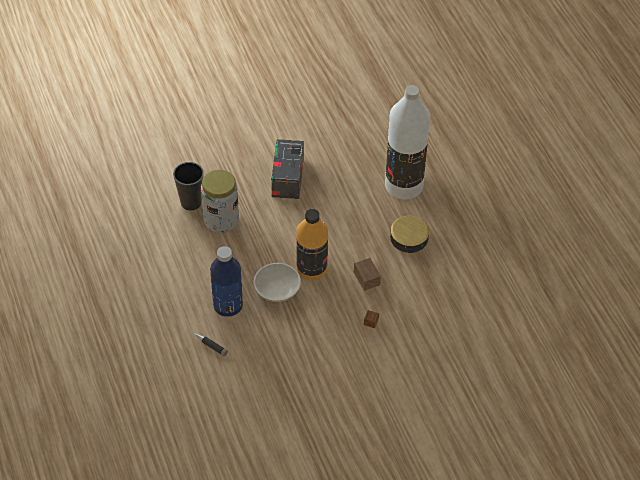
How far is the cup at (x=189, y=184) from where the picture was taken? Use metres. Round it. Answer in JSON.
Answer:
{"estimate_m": 3.2}
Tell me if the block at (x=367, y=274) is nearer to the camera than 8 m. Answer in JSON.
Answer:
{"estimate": true}
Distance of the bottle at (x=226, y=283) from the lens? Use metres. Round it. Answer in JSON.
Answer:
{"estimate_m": 3.0}
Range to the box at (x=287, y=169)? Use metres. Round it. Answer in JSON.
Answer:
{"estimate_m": 3.2}
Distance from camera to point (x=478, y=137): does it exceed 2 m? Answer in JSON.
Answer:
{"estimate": true}
